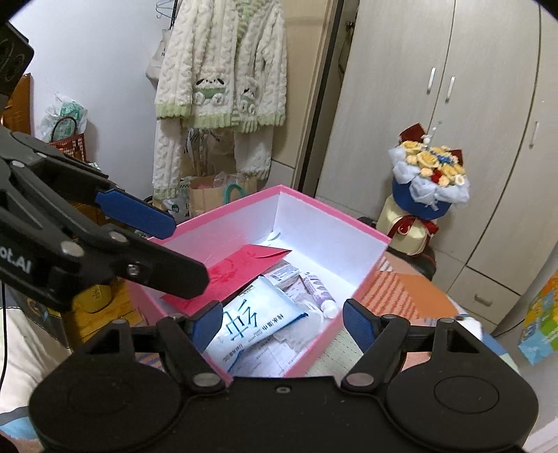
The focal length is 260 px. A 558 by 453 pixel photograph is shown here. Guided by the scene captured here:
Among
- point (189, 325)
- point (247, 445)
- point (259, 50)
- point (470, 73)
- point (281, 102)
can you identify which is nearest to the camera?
point (247, 445)

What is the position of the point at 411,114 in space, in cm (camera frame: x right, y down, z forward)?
(45.3, -46.0, 74.5)

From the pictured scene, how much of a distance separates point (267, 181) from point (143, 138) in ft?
2.572

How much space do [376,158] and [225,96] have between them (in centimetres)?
60.5

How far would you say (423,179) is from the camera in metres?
0.595

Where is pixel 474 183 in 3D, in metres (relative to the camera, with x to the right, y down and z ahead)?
(0.688, -0.221, 0.721)

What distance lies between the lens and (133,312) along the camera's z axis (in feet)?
3.465

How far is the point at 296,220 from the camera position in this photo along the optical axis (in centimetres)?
43.8

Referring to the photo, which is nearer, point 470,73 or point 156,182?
point 470,73

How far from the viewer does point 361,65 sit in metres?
0.748

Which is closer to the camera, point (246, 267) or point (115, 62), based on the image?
point (246, 267)

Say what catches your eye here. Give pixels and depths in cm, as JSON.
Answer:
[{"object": "pink box", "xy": [362, 285], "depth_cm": 28.0}, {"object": "red envelope", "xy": [243, 270], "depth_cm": 35.0}]

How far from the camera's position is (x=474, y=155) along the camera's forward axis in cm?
68.2

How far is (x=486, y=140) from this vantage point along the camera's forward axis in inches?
24.88

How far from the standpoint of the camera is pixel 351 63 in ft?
2.497

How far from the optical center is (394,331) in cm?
8.3

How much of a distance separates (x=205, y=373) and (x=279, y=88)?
1110 millimetres

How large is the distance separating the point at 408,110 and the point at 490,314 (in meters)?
0.934
